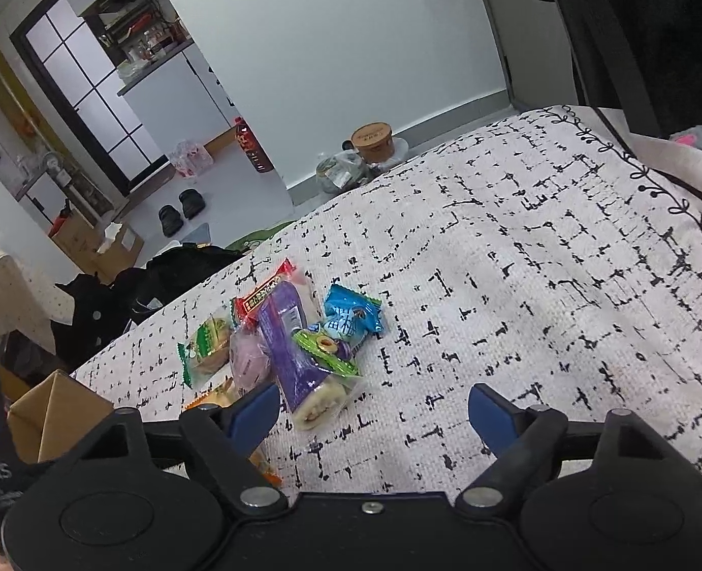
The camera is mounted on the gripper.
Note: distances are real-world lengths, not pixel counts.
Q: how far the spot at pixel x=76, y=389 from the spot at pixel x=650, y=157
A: around 54.8 centimetres
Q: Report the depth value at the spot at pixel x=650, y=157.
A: around 21.8 centimetres
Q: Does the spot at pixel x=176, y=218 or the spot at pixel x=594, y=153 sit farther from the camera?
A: the spot at pixel x=176, y=218
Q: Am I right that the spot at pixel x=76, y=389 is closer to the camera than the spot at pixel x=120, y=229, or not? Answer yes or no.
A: yes
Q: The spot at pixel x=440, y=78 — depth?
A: around 118.8 centimetres
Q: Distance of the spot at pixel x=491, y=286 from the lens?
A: around 22.6 centimetres
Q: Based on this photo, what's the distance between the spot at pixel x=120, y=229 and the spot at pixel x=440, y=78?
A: around 166.5 centimetres
